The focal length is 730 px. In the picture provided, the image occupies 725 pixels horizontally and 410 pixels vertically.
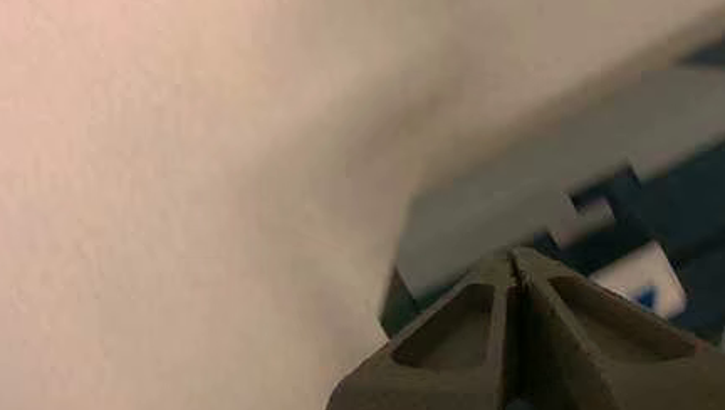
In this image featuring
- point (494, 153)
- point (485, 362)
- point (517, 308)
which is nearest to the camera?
point (485, 362)

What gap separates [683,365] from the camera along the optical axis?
84 millimetres

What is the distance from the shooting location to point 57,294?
0.294m

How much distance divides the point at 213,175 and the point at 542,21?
0.131 meters

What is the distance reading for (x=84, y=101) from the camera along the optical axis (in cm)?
27.5

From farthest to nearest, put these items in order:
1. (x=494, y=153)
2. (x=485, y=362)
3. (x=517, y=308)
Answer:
(x=494, y=153), (x=517, y=308), (x=485, y=362)

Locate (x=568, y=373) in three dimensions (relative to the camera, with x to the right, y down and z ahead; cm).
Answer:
(2.8, 2.3, 9.6)

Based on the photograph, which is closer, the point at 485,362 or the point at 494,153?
the point at 485,362

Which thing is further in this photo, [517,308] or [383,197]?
[383,197]

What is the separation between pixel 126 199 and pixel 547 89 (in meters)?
0.159

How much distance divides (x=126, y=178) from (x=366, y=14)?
10.7 cm

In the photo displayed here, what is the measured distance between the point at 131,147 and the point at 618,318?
0.709 ft

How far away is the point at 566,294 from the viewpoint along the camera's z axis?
11.2 cm

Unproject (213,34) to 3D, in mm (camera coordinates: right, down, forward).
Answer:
(-52, -61, 264)

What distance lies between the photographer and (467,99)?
0.256m

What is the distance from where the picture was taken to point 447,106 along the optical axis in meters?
0.258

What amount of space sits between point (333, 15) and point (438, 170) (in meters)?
0.067

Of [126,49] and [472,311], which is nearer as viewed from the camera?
[472,311]

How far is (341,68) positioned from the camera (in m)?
0.260

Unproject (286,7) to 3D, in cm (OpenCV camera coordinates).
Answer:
(-2.6, -7.0, 25.8)

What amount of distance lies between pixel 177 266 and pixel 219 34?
0.088 metres

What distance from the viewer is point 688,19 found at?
0.786 ft

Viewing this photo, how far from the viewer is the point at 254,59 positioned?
0.866 ft
